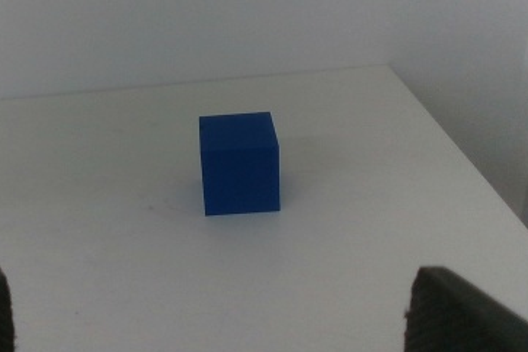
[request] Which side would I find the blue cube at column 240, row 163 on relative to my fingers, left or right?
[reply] To bring the tool in line with the blue cube at column 240, row 163, nudge it right.
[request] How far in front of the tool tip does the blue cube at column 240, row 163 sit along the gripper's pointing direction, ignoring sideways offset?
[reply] The approach depth from the fingertips to the blue cube at column 240, row 163 is about 29.7 cm.
